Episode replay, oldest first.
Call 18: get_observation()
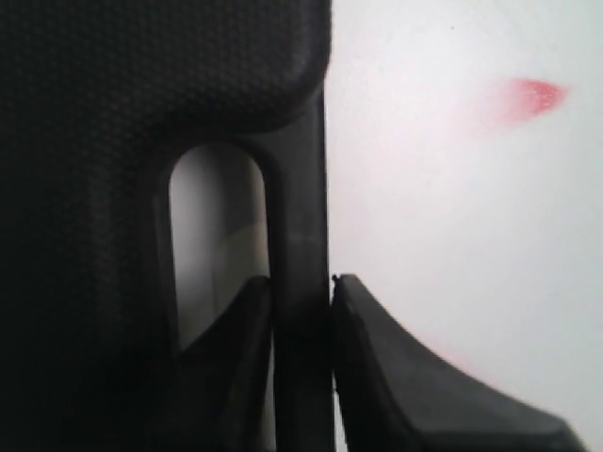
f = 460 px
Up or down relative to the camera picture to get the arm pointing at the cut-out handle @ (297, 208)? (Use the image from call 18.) In the picture, up.
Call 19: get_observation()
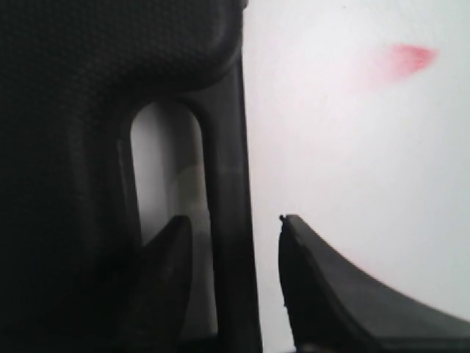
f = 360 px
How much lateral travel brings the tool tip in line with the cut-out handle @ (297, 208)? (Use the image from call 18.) Maybe 2 mm to the left.
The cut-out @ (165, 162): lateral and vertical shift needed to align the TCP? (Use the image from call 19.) Shift 29 mm to the left and 20 mm up.
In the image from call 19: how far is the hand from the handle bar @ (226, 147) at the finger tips I'd put it at 38 mm.
